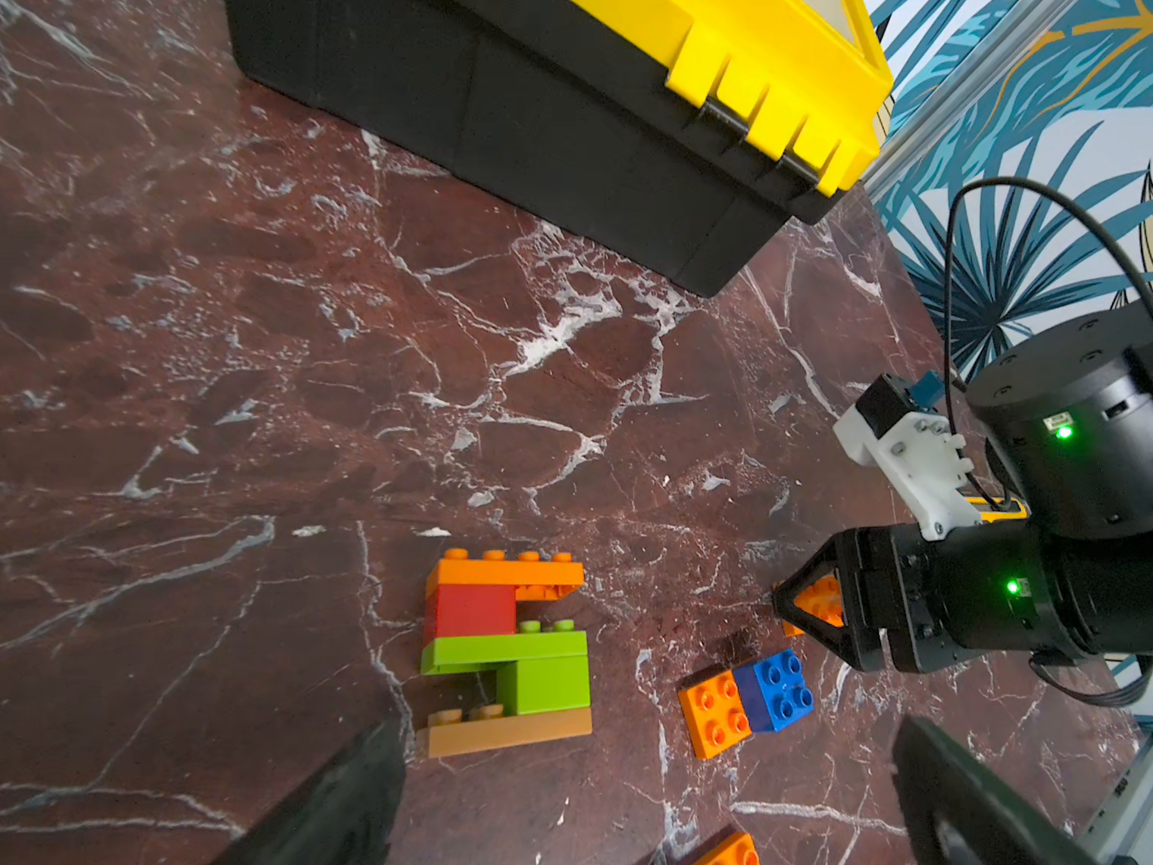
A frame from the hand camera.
the orange brick at (711, 705) range from camera	265 mm.
the small blue lego brick at (777, 698)_width	36 mm.
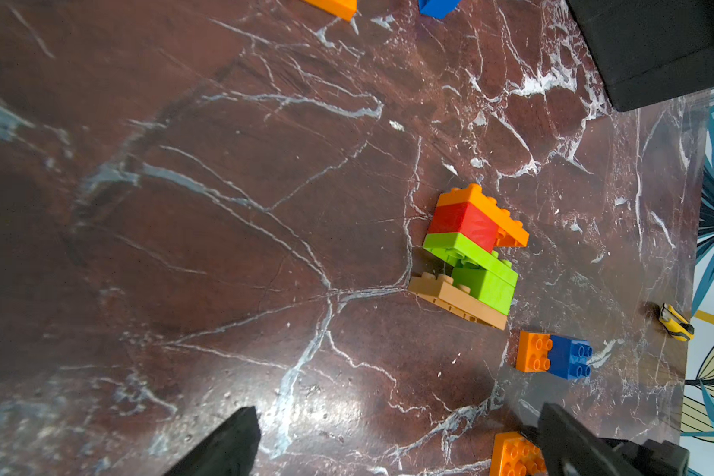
the orange brick at (518, 458) range from camera	242 mm.
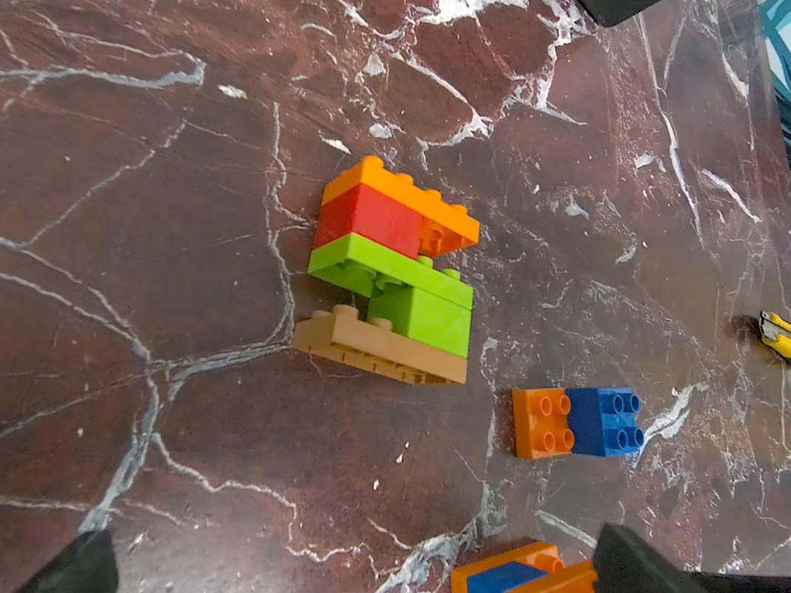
the small blue lego brick at (608, 434) range from camera	251 mm.
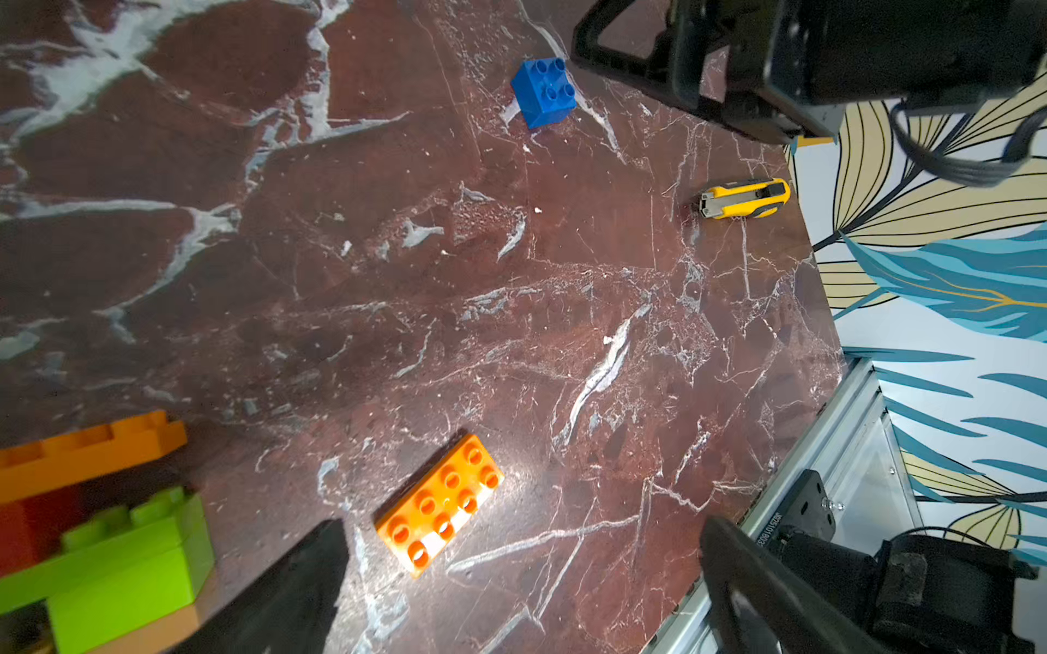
the orange plate at (420, 525) range from camera	185 mm.
